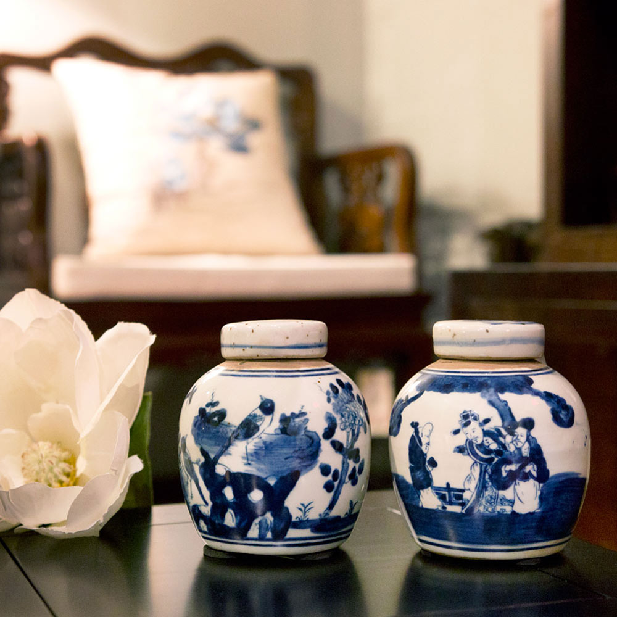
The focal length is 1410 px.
The depth of the jar lid near (488,339) is 0.73 m.
In this image, the depth of the spot at pixel (456,146) is roughly 3.01 m.
From where the picture was taken, the white cushion near (234,277) is about 2.39 m away.
The Euclidean distance from the jar lid near (488,339) to the white cushion near (234,277) measures 1.68 m.
Straight-line distance, the spot at pixel (272,405) to the spot at pixel (34,65): 2.34 m.
Between the spot at pixel (318,469) and the spot at pixel (34,65), the one that comes first in depth is the spot at pixel (318,469).
